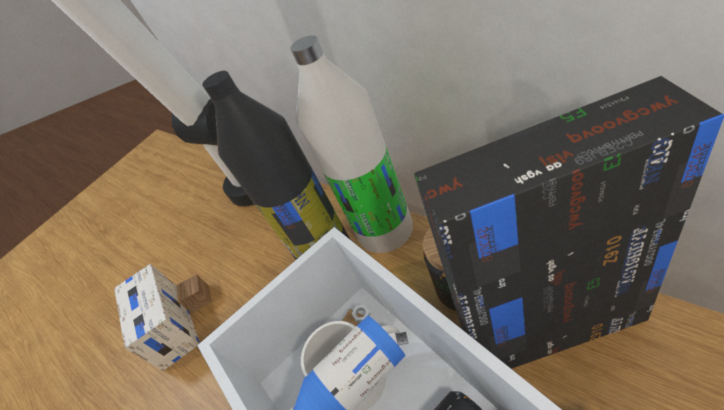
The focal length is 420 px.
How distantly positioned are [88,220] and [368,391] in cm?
83.2

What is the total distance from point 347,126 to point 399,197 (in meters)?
0.152

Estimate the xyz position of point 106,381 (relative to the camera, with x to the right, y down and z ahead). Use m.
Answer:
(-0.376, 0.259, 0.616)

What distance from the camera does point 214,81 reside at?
1.421 feet

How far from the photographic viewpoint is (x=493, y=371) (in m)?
0.346

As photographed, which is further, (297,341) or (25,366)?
(25,366)

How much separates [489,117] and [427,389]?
388 millimetres

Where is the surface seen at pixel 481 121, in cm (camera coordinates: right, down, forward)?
(18.3, -12.7, 63.8)

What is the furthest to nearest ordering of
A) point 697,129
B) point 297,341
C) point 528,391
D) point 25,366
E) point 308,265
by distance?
point 25,366, point 297,341, point 308,265, point 528,391, point 697,129

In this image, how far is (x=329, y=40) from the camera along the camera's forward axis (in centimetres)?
70.3

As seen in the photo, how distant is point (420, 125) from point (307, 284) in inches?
14.23

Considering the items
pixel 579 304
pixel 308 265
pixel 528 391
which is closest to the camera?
pixel 528 391

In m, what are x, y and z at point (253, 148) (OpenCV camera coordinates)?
(-0.119, -0.062, 0.458)

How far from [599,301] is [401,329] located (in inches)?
8.94

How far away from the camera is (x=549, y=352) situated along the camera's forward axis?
44.7 centimetres

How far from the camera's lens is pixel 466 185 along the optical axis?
0.281 m

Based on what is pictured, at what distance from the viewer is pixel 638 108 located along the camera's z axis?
10.99 inches

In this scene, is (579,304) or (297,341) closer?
(579,304)

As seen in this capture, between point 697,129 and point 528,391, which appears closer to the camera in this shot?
point 697,129

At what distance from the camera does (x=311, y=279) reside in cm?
51.0

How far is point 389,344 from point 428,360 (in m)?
0.130

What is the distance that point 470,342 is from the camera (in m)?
0.368

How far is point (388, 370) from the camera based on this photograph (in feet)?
1.260
